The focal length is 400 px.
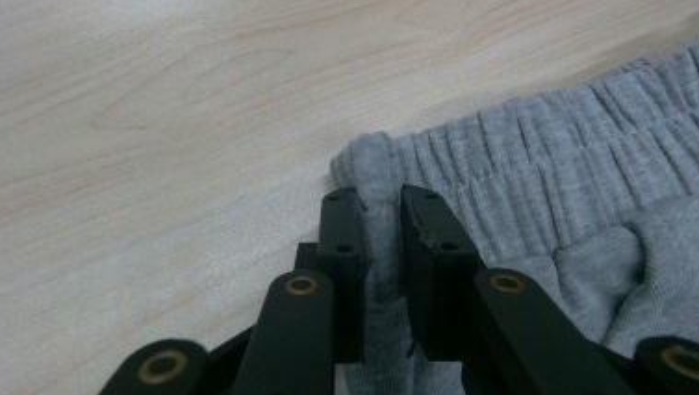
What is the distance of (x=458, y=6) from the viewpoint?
14.6 cm

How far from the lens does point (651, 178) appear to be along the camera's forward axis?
114mm

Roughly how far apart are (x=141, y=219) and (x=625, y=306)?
0.128 meters

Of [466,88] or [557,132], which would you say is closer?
[557,132]

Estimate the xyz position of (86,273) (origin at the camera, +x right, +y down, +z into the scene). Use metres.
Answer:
(-0.070, 0.020, 0.105)

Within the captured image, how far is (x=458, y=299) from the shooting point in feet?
0.247

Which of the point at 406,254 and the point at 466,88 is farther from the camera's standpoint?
the point at 466,88

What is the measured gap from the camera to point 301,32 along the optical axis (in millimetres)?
134

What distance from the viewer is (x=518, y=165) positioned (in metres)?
0.110

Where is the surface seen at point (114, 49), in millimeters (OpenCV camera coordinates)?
(-73, -46, 123)

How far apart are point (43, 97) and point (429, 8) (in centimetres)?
12.8

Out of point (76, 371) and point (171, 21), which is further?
point (171, 21)

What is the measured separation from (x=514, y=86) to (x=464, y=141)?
0.151 ft

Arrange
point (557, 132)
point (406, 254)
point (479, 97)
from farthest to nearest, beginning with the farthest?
point (479, 97), point (557, 132), point (406, 254)

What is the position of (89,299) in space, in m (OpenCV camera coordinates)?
(-0.068, 0.027, 0.104)

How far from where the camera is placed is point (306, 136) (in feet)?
0.408

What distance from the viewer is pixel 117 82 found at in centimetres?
12.1

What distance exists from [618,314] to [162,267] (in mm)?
119

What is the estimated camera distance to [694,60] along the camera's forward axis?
5.26 inches

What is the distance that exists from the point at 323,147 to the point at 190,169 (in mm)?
40

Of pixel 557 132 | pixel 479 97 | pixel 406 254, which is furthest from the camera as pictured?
pixel 479 97

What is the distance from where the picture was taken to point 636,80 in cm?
13.0

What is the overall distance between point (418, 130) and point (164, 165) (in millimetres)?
77
